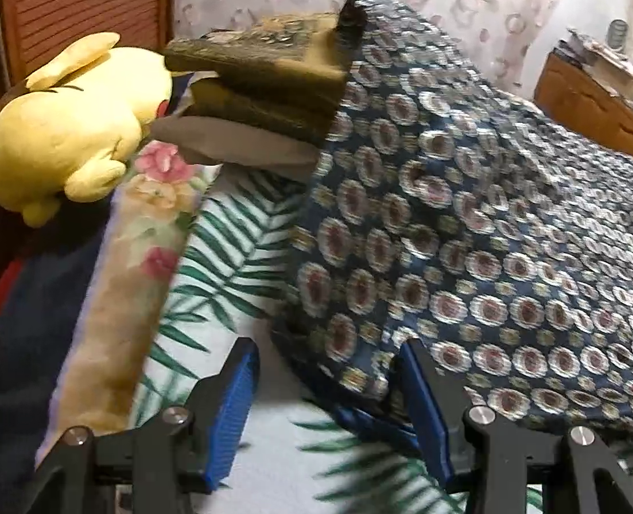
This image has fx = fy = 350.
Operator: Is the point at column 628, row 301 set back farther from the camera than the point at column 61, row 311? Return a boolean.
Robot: false
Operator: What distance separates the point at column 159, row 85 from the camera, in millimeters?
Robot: 494
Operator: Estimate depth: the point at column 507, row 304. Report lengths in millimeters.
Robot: 139
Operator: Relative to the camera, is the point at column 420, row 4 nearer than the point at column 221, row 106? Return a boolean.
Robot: false
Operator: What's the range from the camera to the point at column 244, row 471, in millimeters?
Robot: 98
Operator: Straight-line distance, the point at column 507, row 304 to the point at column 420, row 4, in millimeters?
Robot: 2034
